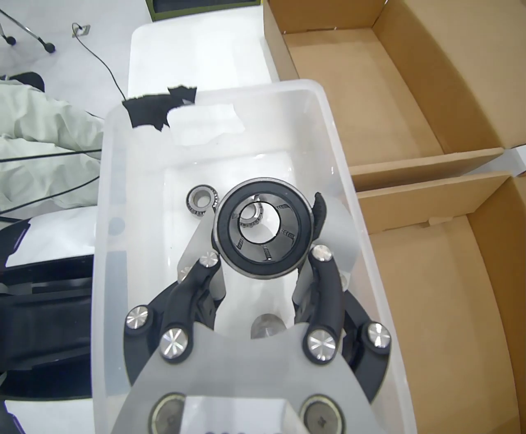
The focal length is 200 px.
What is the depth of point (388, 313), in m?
0.121
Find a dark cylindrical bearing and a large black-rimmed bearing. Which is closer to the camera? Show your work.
Dark cylindrical bearing: at (201, 196), depth ≈ 23.7 cm
Large black-rimmed bearing: at (273, 258), depth ≈ 10.4 cm
Depths: 10.4 < 23.7
Closer to the camera: large black-rimmed bearing
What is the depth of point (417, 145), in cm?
25.8
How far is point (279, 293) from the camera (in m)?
0.213
